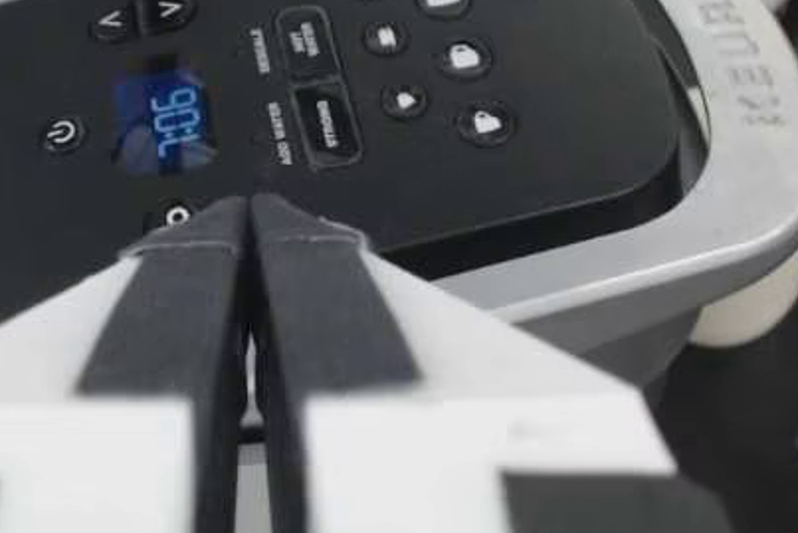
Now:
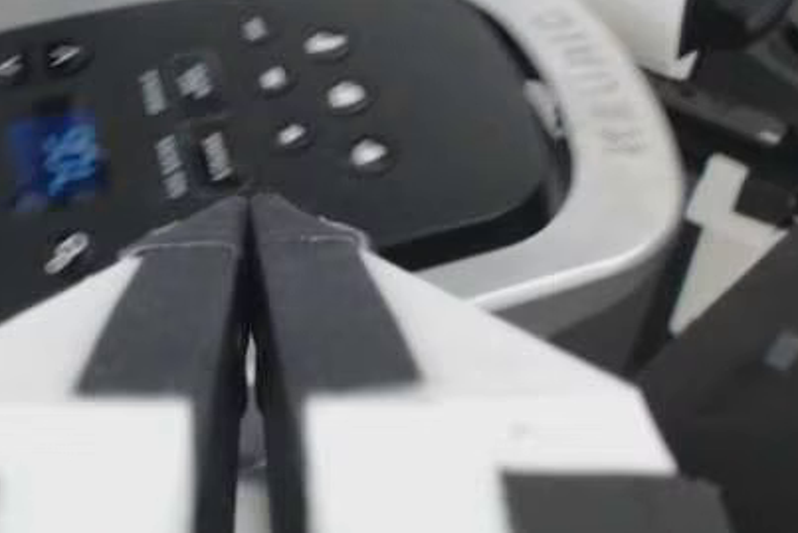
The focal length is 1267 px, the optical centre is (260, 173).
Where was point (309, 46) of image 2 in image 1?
[425, 3]
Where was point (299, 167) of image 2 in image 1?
[413, 137]
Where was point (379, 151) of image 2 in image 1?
[497, 120]
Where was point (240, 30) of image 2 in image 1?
out of view
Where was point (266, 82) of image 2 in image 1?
[379, 41]
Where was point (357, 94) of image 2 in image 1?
[475, 56]
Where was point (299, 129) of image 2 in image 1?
[414, 95]
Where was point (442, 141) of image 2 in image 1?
[566, 110]
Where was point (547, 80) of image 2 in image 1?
[681, 40]
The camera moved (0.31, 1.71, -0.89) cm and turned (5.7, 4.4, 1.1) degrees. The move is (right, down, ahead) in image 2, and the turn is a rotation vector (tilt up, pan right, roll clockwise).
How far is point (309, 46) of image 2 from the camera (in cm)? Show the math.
In image 1: (425, 3)
Lens distortion: small
Corrected for the turn = (425, 3) rotated by (-5.7, -4.4, -1.1) degrees = (324, 129)
Shift in y = 129 - 46 = 83 px
Pixels from centre = 129 - 173 = -44 px
Depth = (focal length * move down - pixels from centre * move ahead) / shift = (1267 * 1.71 - (-44) * (-0.89)) / 83 = (2166.57 - 39.16) / 83 = 2127.41 / 83 = 25.6 cm
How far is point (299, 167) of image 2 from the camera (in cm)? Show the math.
In image 1: (413, 137)
Lens distortion: small
Corrected for the turn = (413, 137) rotated by (-5.7, -4.4, -1.1) degrees = (316, 261)
Shift in y = 261 - 167 = 94 px
Pixels from centre = 261 - 173 = 88 px
Depth = (focal length * move down - pixels from centre * move ahead) / shift = (1267 * 1.71 - 88 * (-0.89)) / 94 = (2166.57 - (-78.32)) / 94 = 2244.89 / 94 = 23.9 cm
